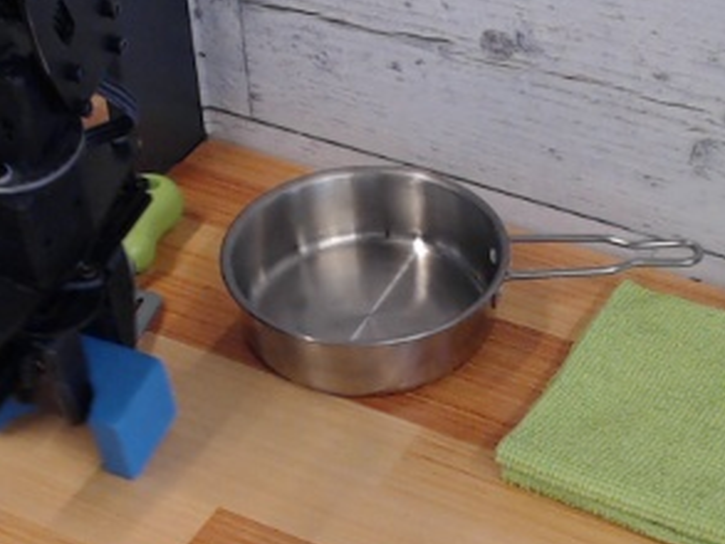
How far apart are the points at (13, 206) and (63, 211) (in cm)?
2.2
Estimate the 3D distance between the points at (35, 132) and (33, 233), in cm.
3.5
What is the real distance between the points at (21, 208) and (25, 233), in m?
0.010
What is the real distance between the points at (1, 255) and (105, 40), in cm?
6.8
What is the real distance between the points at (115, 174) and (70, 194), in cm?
3.4
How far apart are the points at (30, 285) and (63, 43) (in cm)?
8.3
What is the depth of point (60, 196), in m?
0.416
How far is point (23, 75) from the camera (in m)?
0.368
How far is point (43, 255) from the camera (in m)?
0.418
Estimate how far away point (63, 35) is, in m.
0.367
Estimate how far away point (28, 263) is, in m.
0.419
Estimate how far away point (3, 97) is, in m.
0.373
